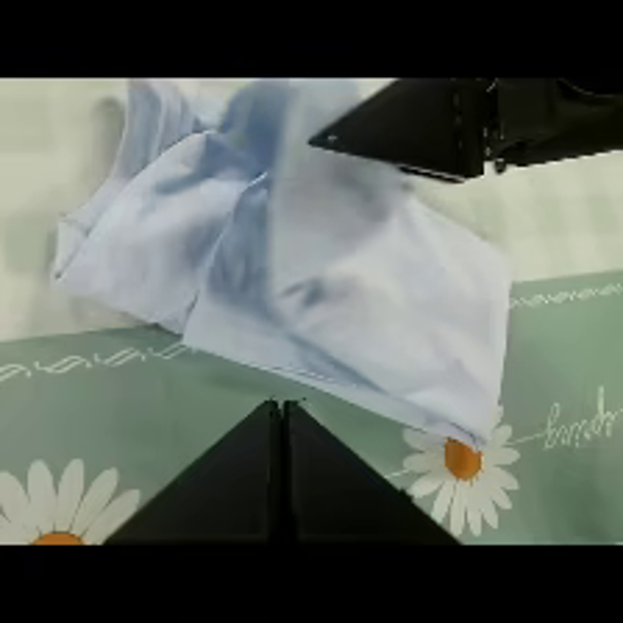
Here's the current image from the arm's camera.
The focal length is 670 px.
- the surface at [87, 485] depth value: 38.5cm
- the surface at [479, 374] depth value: 54.1cm
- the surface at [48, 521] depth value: 37.0cm
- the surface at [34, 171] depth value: 40.7cm
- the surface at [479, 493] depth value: 52.4cm
